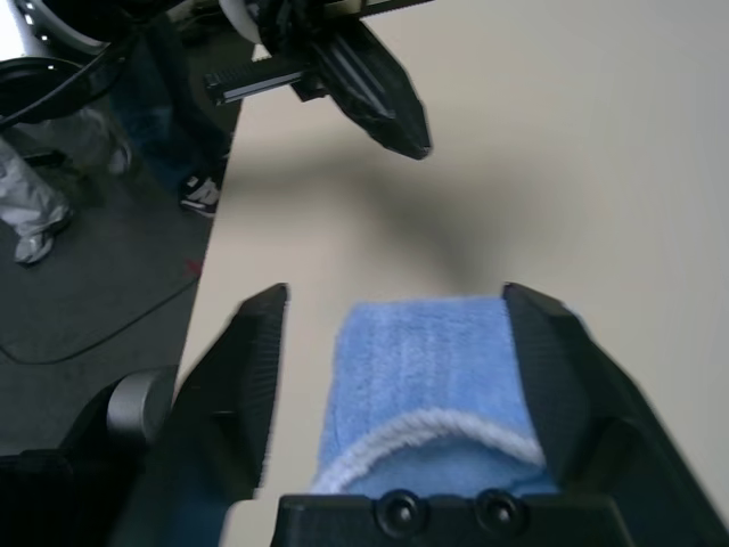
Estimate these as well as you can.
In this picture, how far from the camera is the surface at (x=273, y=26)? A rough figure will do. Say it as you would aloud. two hundred ten millimetres
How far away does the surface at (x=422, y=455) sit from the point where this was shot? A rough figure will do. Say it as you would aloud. one hundred ninety-two millimetres
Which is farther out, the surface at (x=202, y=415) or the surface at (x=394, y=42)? the surface at (x=394, y=42)
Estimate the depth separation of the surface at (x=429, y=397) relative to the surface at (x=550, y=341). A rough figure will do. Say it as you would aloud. ninety-five millimetres
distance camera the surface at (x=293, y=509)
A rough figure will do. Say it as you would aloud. sixty-seven millimetres
